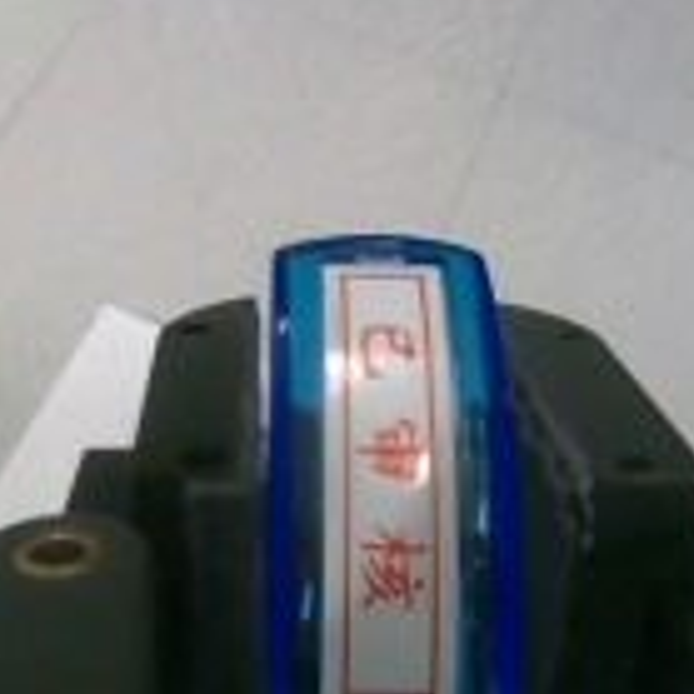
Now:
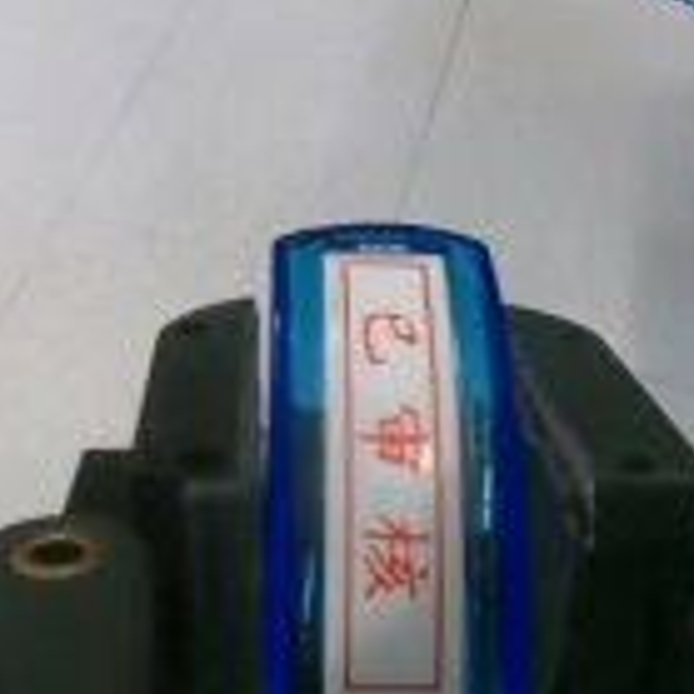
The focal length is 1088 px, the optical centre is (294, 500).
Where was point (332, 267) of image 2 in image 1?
moved
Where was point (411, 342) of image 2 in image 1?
moved
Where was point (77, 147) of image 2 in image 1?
out of view
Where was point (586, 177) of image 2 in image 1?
out of view
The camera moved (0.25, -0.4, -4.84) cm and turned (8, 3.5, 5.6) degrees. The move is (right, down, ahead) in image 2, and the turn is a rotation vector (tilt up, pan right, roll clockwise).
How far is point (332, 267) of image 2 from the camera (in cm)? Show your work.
In image 1: it moved, so can't triangulate
Estimated depth: about 9.2 cm
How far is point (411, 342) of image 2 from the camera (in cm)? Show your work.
In image 1: it moved, so can't triangulate
Estimated depth: about 8.8 cm
